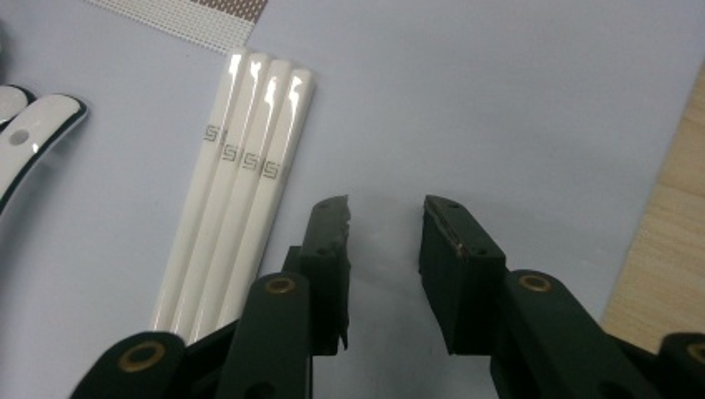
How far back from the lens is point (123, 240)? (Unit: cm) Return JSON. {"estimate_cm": 11.9}
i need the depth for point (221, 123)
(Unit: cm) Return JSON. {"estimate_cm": 11.5}
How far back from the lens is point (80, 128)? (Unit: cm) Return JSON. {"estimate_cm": 12.8}
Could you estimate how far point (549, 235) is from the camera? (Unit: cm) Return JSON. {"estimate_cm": 10.5}
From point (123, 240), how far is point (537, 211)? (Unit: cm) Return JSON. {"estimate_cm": 13.2}
